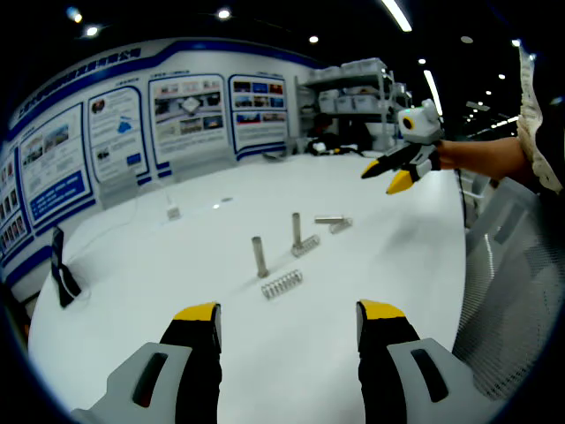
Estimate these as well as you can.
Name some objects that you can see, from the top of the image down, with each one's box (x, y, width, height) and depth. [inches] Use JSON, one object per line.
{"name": "white storage bin", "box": [341, 61, 20, 15], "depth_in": 68.9}
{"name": "white storage bin", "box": [321, 66, 20, 14], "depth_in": 79.5}
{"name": "white storage bin", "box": [308, 69, 14, 12], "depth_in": 89.4}
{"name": "metal shelving rack", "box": [295, 71, 116, 67], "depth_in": 68.2}
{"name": "wall poster", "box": [149, 75, 80, 93], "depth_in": 65.7}
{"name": "wall poster", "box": [230, 75, 58, 77], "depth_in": 87.4}
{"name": "white storage bin", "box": [319, 94, 16, 19], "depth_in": 90.8}
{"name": "white storage bin", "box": [335, 95, 19, 18], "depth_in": 84.0}
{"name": "white storage bin", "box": [353, 95, 26, 18], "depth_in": 75.4}
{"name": "metal rod", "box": [292, 213, 10, 34], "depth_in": 10.8}
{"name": "metal spring", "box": [329, 218, 24, 16], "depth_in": 13.6}
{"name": "metal spring", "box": [291, 235, 29, 22], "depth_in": 11.9}
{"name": "metal rod", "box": [252, 237, 17, 41], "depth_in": 9.4}
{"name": "metal spring", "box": [261, 269, 42, 30], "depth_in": 9.1}

